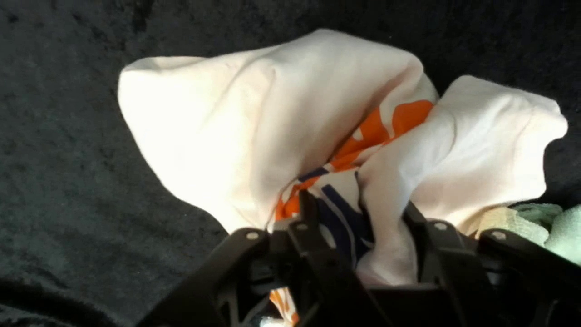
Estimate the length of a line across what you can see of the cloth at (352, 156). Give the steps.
True size ≈ 19.7 cm
Edges: (119, 79), (498, 205)
Size in pixels = √((498 - 119)² + (205 - 79)²) = 399 px
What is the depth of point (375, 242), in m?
0.14
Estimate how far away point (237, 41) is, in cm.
17.0
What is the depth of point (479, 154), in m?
0.16
